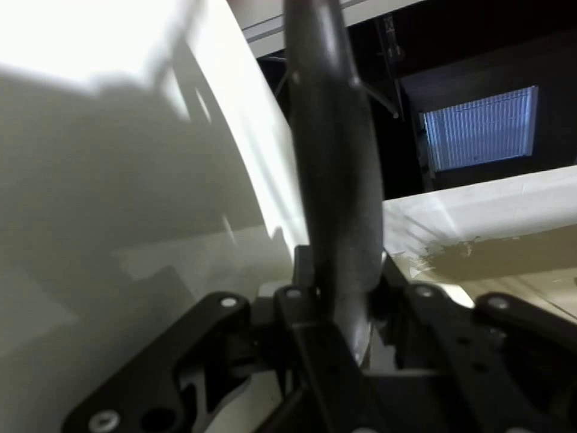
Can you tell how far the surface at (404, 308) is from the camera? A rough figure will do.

124mm

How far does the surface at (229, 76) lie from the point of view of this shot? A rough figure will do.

203mm

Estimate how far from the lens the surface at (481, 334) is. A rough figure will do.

105mm

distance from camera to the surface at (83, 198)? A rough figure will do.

104mm

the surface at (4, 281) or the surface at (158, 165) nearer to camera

the surface at (4, 281)

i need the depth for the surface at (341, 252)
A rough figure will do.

119mm

